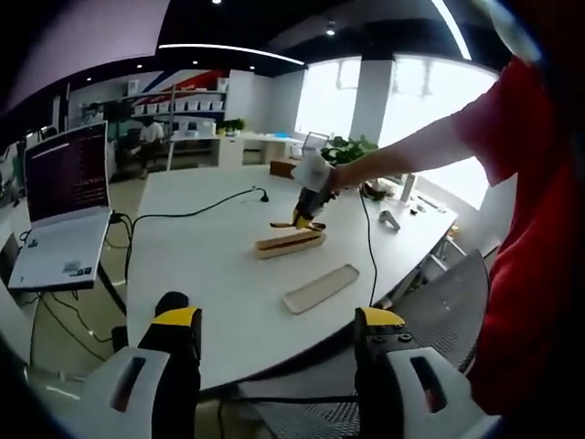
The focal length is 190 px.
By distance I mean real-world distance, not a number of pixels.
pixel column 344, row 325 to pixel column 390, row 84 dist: 3.28 m
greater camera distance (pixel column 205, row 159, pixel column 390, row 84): Pixel column 205, row 159
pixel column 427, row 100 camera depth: 1.75 m
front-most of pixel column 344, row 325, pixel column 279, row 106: Pixel column 344, row 325
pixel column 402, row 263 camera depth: 0.57 m
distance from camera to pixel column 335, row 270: 0.51 m
